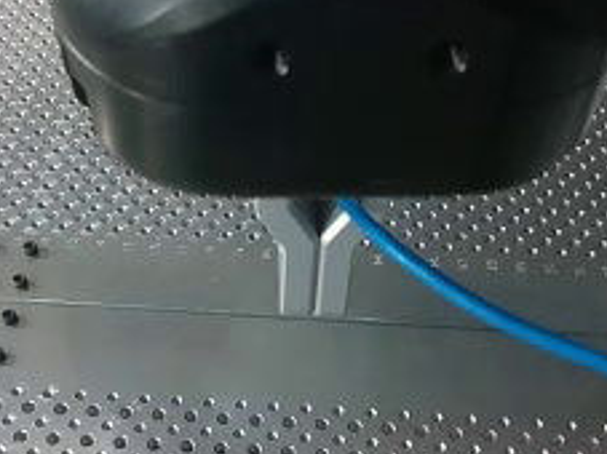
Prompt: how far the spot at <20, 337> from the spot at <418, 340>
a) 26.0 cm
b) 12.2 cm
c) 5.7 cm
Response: a

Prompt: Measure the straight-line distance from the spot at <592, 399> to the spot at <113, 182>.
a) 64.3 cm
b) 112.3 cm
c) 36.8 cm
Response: c

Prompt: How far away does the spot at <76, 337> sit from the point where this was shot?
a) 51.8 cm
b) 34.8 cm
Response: a

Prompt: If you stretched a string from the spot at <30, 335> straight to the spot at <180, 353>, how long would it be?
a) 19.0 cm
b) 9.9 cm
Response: b

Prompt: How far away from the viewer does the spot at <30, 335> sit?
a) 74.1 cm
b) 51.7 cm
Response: b

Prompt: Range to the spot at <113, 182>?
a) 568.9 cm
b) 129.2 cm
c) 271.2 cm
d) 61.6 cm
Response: d

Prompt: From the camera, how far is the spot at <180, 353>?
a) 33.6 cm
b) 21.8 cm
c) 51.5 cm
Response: c

